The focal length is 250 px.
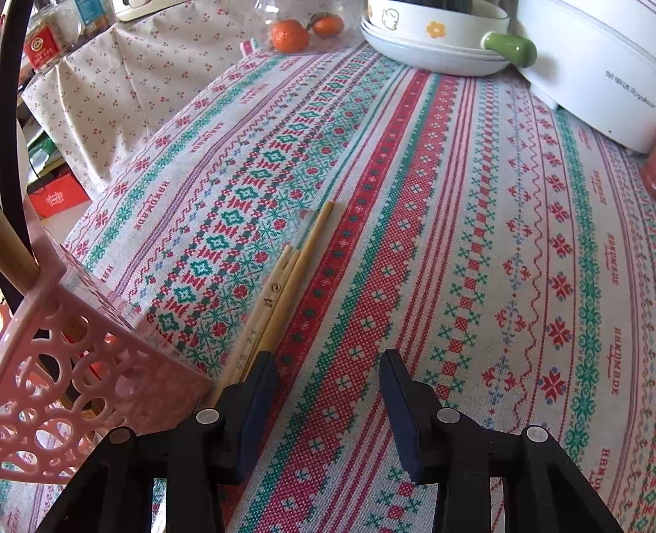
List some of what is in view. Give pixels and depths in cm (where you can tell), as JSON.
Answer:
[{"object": "white cooker", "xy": [594, 69]}, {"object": "green handle", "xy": [514, 49], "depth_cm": 16.6}]

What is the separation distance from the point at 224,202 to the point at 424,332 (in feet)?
0.453

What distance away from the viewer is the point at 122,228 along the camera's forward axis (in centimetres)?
18.0

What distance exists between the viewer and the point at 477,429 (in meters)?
0.067

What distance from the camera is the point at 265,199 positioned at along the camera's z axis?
6.91 inches

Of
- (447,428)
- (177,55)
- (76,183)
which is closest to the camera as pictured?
(447,428)

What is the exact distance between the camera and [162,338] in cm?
13.5

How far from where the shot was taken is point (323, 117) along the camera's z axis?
211mm

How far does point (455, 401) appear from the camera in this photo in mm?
116

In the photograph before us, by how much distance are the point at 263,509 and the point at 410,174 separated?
7.73 inches

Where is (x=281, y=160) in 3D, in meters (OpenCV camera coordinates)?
(-0.033, -0.077, 0.192)

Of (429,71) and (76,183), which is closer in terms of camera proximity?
(429,71)

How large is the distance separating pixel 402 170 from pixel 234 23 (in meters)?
0.451

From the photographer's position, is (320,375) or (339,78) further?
(339,78)

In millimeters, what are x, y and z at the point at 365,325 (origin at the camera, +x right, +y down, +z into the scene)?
(16, 23, 137)

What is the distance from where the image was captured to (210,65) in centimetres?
42.2

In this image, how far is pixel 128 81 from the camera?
0.390 m

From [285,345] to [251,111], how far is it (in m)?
0.199
